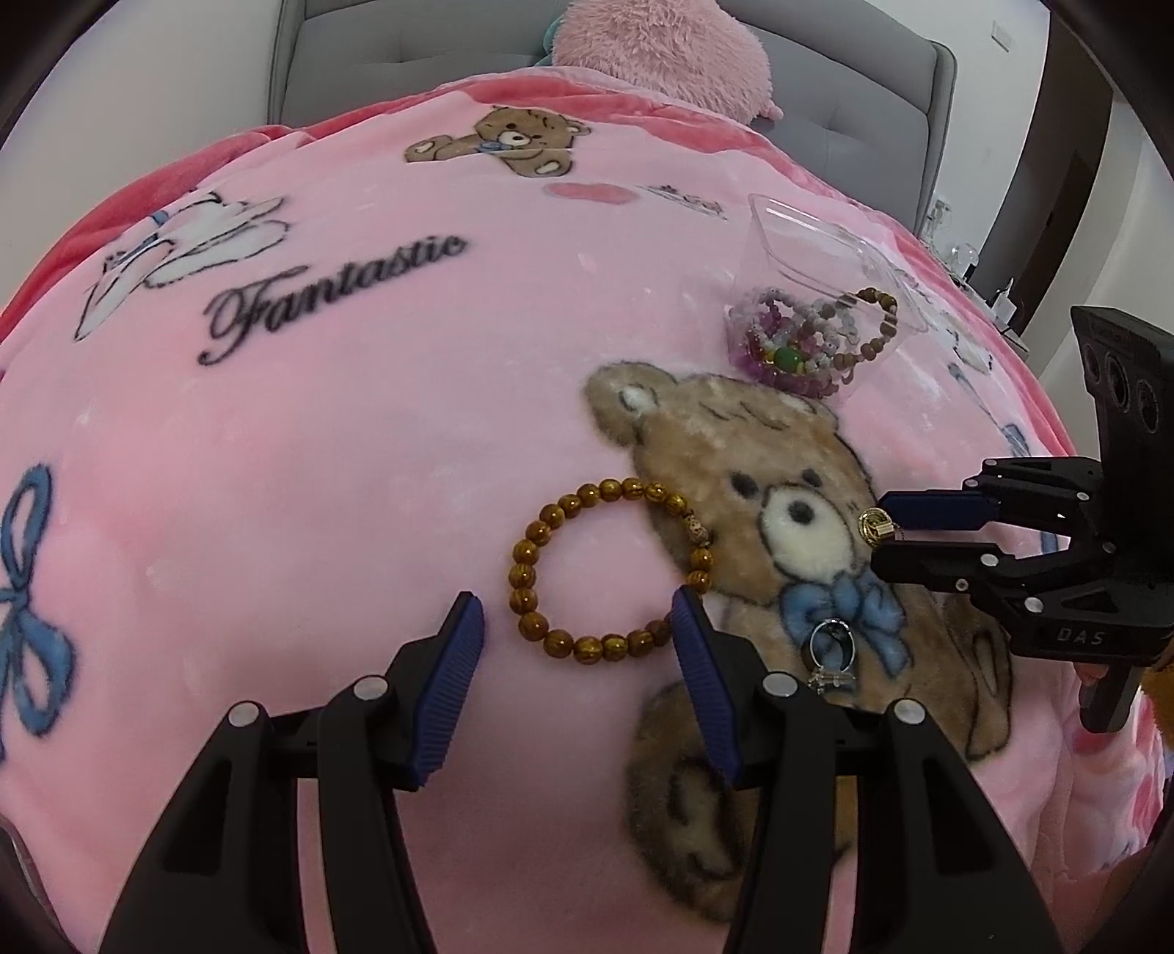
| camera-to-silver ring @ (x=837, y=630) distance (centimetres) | 13.1 |
